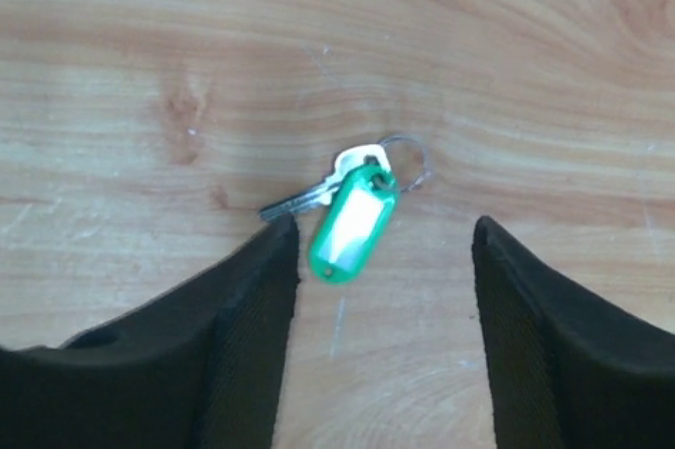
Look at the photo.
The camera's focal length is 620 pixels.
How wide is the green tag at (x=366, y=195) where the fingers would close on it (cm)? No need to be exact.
about 2 cm

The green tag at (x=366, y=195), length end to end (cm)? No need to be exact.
about 5 cm

